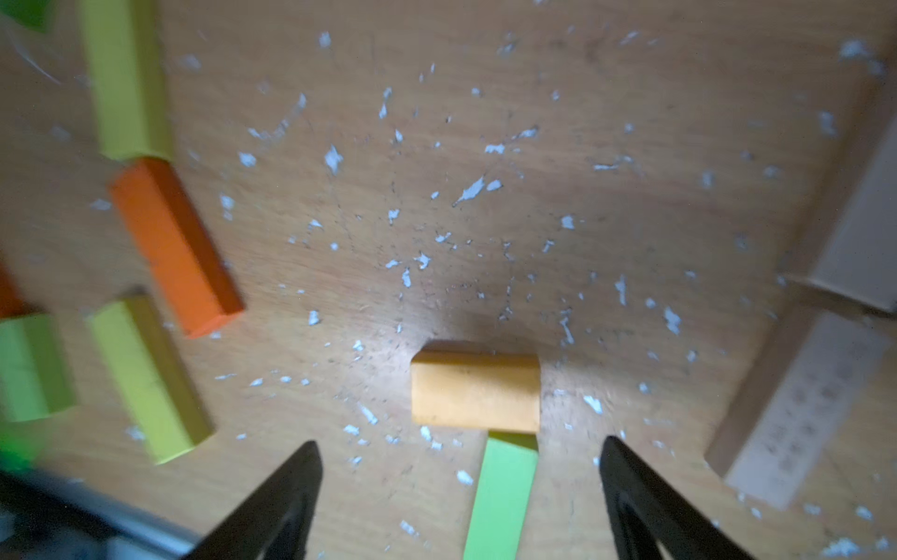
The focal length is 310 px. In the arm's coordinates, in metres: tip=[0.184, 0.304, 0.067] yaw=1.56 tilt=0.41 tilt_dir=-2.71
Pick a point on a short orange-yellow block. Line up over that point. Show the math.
Short orange-yellow block: pixel (475, 390)
Going straight down, the gripper lands at: (475, 387)
Gap right in the image ≈ 0.000 m
Gap up in the image ≈ -0.001 m
Image right, in the arm's axes = (cos(yaw), sin(yaw)) = (cos(1.56), sin(1.56)) = (0.011, 1.000)
Image up, in the arm's axes = (-sin(yaw), cos(yaw)) = (-1.000, 0.011)
Move = gap right × image right + gap up × image up = 0.000 × (0.011, 1.000) + (-0.001) × (-1.000, 0.011) = (0.001, 0.000) m
New position = tip + move = (0.184, 0.304) + (0.001, 0.000) = (0.185, 0.304) m
Length of the move = √(0.001² + 0.000²) = 0.001 m
Lined up already (within 0.02 m)? 0.001 < 0.02, so yes
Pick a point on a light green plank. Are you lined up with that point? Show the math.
Light green plank: pixel (502, 495)
Going straight down, the gripper lands at: (475, 387)
Gap right in the image ≈ 0.014 m
Gap up in the image ≈ -0.051 m
Image right, in the arm's axes = (cos(yaw), sin(yaw)) = (cos(1.56), sin(1.56)) = (0.011, 1.000)
Image up, in the arm's axes = (-sin(yaw), cos(yaw)) = (-1.000, 0.011)
Move = gap right × image right + gap up × image up = 0.014 × (0.011, 1.000) + (-0.051) × (-1.000, 0.011) = (0.051, 0.013) m
New position = tip + move = (0.184, 0.304) + (0.051, 0.013) = (0.235, 0.317) m
Length of the move = √(0.051² + 0.013²) = 0.053 m
Lined up (within 0.02 m)? 0.053 ≥ 0.02, so no
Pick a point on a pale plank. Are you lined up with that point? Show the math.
Pale plank: pixel (800, 412)
Going straight down, the gripper lands at: (475, 387)
Gap right in the image ≈ 0.127 m
Gap up in the image ≈ -0.001 m
Image right, in the arm's axes = (cos(yaw), sin(yaw)) = (cos(1.56), sin(1.56)) = (0.011, 1.000)
Image up, in the arm's axes = (-sin(yaw), cos(yaw)) = (-1.000, 0.011)
Move = gap right × image right + gap up × image up = 0.127 × (0.011, 1.000) + (-0.001) × (-1.000, 0.011) = (0.002, 0.127) m
New position = tip + move = (0.184, 0.304) + (0.002, 0.127) = (0.186, 0.431) m
Length of the move = √(0.002² + 0.127²) = 0.127 m
Lined up (within 0.02 m)? 0.127 ≥ 0.02, so no
